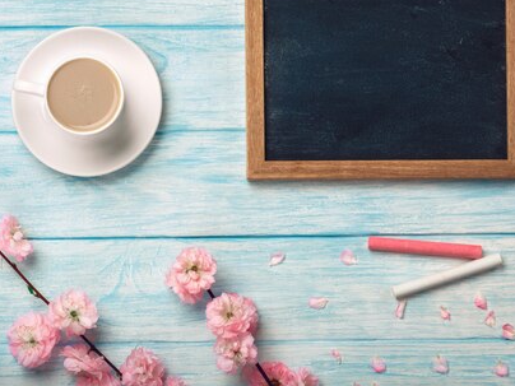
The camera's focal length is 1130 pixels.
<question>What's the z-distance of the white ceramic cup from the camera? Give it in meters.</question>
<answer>That's 0.874 metres.</answer>
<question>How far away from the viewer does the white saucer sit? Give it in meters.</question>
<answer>0.909 metres from the camera.</answer>
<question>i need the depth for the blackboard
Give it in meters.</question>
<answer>I'd estimate 0.923 metres.</answer>
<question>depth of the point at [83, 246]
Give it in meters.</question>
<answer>I'd say 0.928 metres.</answer>
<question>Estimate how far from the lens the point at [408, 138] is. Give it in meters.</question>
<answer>The camera is 0.923 metres from the point at [408, 138].</answer>
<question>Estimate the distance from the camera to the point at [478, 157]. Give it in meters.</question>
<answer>Roughly 0.925 metres from the viewpoint.</answer>
